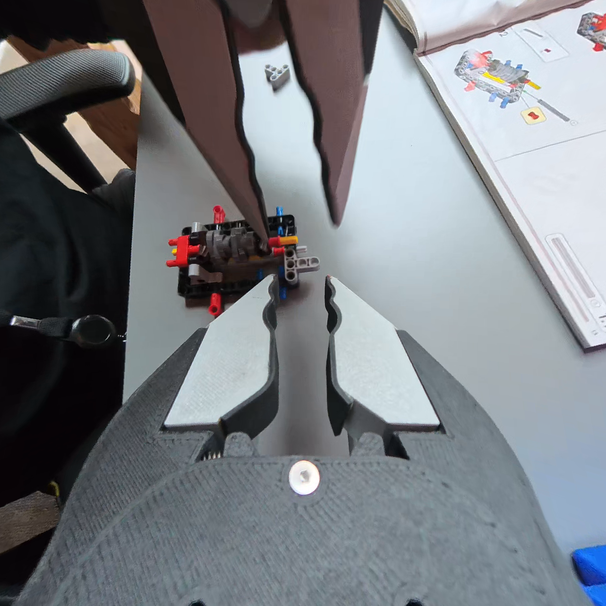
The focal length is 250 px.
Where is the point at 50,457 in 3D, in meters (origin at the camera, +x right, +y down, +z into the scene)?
(-0.256, 0.156, 0.258)

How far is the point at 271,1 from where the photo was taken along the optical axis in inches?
4.41

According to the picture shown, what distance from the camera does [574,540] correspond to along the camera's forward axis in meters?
0.121

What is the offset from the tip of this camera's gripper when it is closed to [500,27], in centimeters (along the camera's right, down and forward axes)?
(17.0, -22.2, 6.5)

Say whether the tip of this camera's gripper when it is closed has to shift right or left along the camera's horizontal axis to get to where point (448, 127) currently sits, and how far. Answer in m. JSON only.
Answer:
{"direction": "right", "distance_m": 0.117}

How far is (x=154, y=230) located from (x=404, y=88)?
0.248 metres

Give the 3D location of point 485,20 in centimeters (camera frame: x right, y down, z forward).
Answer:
(15.3, -23.6, 21.3)

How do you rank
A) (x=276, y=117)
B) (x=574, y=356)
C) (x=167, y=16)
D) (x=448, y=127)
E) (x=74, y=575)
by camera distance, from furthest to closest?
(x=276, y=117) → (x=448, y=127) → (x=574, y=356) → (x=167, y=16) → (x=74, y=575)

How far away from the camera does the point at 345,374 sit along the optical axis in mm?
77

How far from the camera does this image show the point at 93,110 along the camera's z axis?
820 mm

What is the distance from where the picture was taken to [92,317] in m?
0.219

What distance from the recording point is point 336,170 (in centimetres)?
11.9

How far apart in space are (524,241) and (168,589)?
22.3 cm

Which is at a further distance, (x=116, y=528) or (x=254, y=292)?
(x=254, y=292)

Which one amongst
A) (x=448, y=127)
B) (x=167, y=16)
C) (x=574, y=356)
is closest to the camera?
(x=167, y=16)

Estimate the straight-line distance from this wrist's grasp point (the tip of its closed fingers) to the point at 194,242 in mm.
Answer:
82

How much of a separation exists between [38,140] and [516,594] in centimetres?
59.5

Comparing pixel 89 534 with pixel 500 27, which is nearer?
pixel 89 534

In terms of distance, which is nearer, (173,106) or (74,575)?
(74,575)

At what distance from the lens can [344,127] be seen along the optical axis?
0.110 metres

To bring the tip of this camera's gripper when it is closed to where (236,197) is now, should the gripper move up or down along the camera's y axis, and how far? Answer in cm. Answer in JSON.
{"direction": "up", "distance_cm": 3.9}

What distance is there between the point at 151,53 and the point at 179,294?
129mm

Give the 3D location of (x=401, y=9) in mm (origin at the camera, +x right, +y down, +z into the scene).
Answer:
(89, -267, 231)

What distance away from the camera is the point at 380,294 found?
0.562 ft

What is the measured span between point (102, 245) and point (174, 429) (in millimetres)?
281

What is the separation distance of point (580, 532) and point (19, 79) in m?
0.671

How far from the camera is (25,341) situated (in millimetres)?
202
